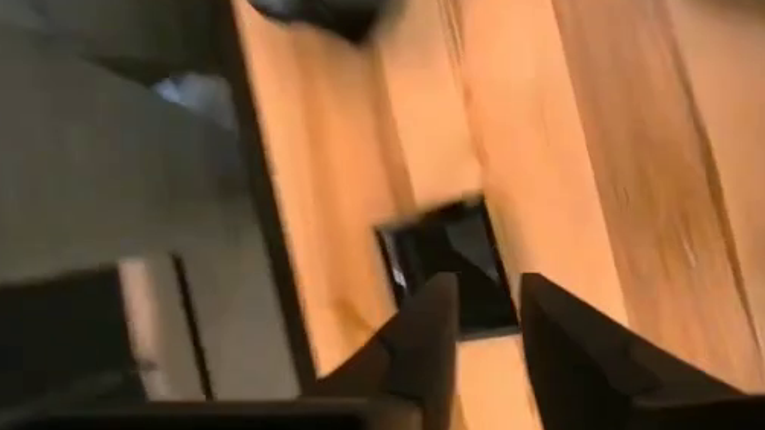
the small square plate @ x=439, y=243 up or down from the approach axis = down
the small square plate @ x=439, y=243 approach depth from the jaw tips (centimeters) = 11.1
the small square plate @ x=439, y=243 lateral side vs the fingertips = left
